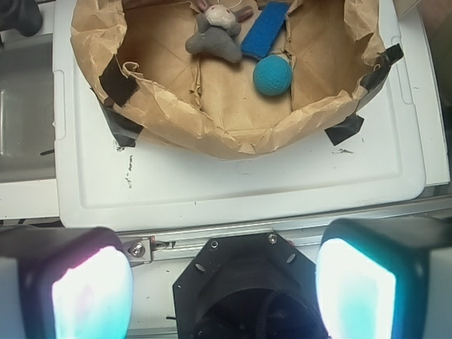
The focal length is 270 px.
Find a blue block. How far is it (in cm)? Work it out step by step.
Location: (261, 37)
Edge pixels: (250, 56), (279, 2)
Apparent span = √((279 − 250)² + (56 − 2)²) = 61 px
Real span ≈ 6.9 cm
Depth = focal length × real span ÷ apparent span = 270 × 6.9 ÷ 61 = 30.5 cm
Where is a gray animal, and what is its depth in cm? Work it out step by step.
Location: (218, 23)
Edge pixels: (213, 54), (224, 6)
Apparent span = √((224 − 213)² + (54 − 6)²) = 49 px
Real span ≈ 4.9 cm
Depth = focal length × real span ÷ apparent span = 270 × 4.9 ÷ 49 = 27.0 cm
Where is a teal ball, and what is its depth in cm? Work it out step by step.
Location: (273, 71)
Edge pixels: (263, 58), (281, 92)
Apparent span = √((281 − 263)² + (92 − 58)²) = 38 px
Real span ≈ 4.0 cm
Depth = focal length × real span ÷ apparent span = 270 × 4.0 ÷ 38 = 28.4 cm
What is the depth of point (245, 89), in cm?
29.4
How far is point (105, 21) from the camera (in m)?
0.198
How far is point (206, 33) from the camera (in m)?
0.272
